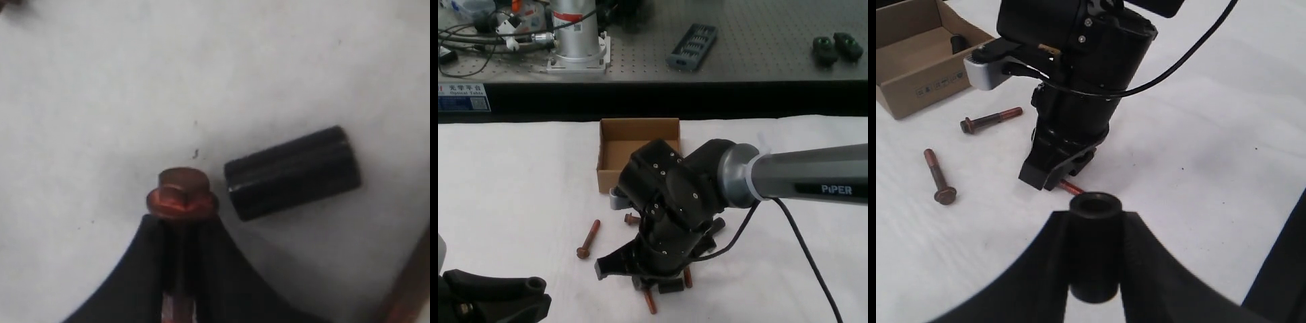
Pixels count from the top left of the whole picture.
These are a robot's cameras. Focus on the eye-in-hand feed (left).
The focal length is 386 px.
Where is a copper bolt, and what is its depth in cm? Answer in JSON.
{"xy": [181, 194], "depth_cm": 9.9}
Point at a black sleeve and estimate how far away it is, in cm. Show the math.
Location: (294, 171)
Opposite edges: (230, 195), (354, 154)
Apparent span = √((354 − 230)² + (195 − 154)²) = 131 px
True span ≈ 3.4 cm
Depth = focal length × true span / apparent span = 386 × 3.4 / 131 = 10.0 cm
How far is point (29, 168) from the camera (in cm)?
13.7
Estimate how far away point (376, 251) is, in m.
0.116
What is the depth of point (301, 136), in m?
0.116
